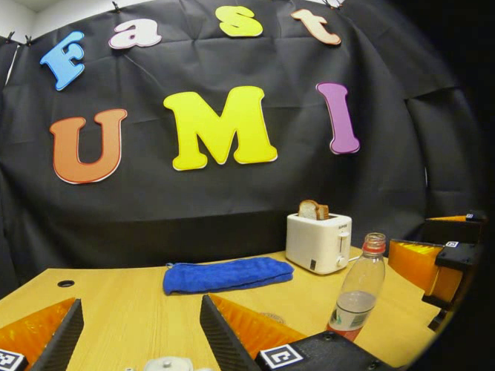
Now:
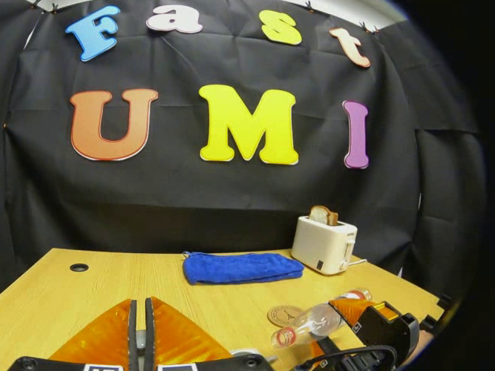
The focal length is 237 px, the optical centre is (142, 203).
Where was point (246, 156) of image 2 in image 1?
[220, 160]
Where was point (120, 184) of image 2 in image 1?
[101, 203]
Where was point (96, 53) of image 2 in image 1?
[68, 81]
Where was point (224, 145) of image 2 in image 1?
[196, 152]
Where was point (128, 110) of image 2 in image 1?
[101, 132]
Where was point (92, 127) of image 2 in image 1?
[70, 153]
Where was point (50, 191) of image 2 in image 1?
[42, 215]
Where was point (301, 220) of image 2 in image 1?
[290, 218]
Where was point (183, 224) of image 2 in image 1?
[166, 236]
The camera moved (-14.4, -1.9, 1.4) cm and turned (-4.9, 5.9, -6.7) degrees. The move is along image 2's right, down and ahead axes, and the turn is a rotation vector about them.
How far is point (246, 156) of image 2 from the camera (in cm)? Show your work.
Same point in image 1: (220, 160)
Lens distortion: too large to triangulate
Depth ≈ 70.8 cm
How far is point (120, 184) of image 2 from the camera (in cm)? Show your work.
Same point in image 1: (101, 203)
Lens distortion: small
Corrected for the turn = (101, 203) rotated by (4.9, -5.9, 6.7) degrees = (77, 176)
Parallax in x = 77 - 120 = -43 px
Pixels from centre = 77 - 142 = -65 px
Depth = (focal length * move right - pixels from centre * move ahead) / parallax = (237 * (-14.4) - (-65) * 1.4) / (-43) = (-3412.8 - (-91)) / (-43) = -3321.8 / (-43) = 77.3 cm
